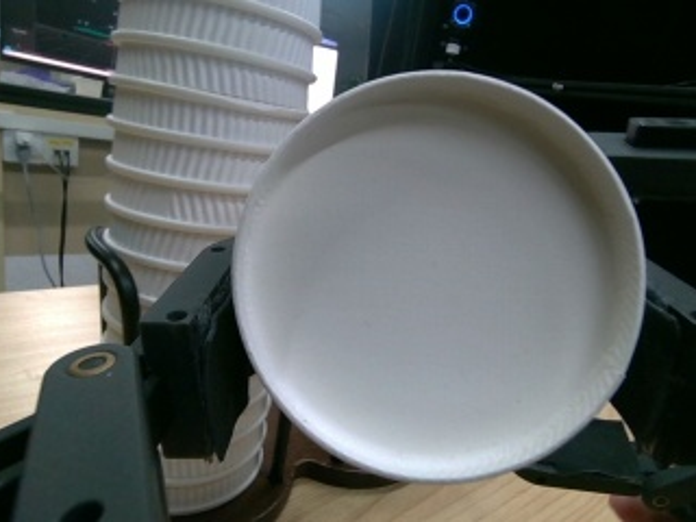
Give me the range from the camera to the point at (262, 416). [millimeters] Roughly is fine. roughly 228 millimetres
Could you estimate how far the point at (166, 231) is from the camera (millimeters)? Roughly is fine. roughly 176 millimetres
How far is the point at (401, 433) from me, looking through this camera (millimeters)? Roughly is fine. roughly 76 millimetres
I need the actual distance from the point at (199, 172) to the point at (205, 48), not the on-screen one. [millimeters] Roughly is fine. roughly 42 millimetres
